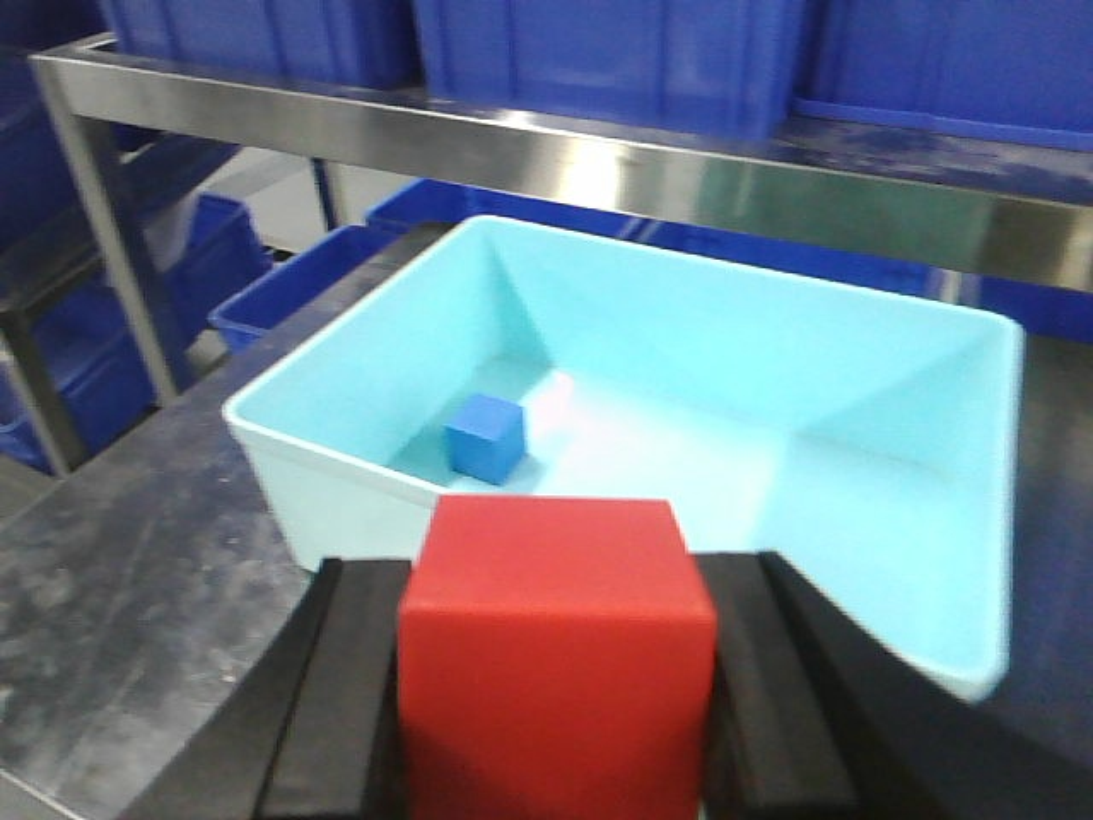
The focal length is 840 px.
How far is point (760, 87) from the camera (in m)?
0.677
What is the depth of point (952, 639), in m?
0.341
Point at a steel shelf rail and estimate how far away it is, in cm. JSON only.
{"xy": [683, 171], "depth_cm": 64.9}
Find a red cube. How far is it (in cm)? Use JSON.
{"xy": [555, 656], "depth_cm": 8.9}
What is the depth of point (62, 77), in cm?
87.0
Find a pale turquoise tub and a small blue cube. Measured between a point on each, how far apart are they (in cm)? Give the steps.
Pale turquoise tub: pixel (924, 564), depth ≈ 42.9 cm
Small blue cube: pixel (487, 436), depth ≈ 47.0 cm
Gap in the image plane ≈ 23.1 cm
Depth gap = 47.0 − 42.9 = 4.1 cm
Total distance = √(gap in the image plane² + depth gap²) = √(23.1² + 4.1²) = 23.5 cm
